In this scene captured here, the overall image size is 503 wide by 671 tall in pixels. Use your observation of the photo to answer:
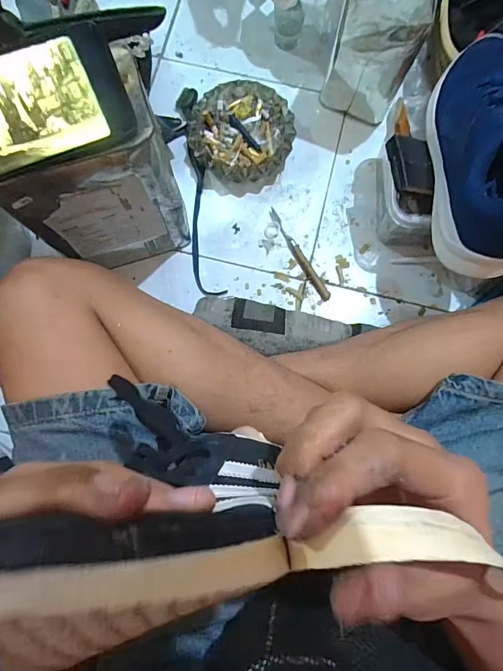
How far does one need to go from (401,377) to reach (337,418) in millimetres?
295

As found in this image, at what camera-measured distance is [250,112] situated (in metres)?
0.570

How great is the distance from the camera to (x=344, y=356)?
1.511ft

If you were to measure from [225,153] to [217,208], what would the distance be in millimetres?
75

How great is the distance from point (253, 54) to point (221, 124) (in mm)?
154

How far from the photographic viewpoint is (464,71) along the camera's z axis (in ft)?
1.520

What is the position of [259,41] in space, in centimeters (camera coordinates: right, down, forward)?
(1.2, -46.4, 62.7)

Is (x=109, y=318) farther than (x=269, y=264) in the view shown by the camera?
No

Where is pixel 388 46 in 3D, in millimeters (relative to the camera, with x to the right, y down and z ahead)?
(168, -352, 485)

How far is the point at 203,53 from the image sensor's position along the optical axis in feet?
2.051

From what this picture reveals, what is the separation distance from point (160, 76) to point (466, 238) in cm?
50.7

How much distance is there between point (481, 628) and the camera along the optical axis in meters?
0.214

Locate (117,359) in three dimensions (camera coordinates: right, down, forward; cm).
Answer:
(-12.9, 2.3, 38.3)

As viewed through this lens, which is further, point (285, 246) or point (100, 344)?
point (285, 246)

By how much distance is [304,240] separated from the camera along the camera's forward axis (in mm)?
571

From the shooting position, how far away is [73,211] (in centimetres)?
42.1

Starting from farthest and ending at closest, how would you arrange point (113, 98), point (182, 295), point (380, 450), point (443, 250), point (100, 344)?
point (182, 295), point (443, 250), point (100, 344), point (113, 98), point (380, 450)

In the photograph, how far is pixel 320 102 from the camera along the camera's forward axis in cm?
60.7

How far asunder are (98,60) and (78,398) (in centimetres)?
27.2

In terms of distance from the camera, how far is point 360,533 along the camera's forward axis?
0.132 metres

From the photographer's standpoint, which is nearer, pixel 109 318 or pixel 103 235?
pixel 109 318

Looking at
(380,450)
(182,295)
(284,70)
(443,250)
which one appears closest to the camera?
(380,450)

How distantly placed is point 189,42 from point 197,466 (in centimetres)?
68.2
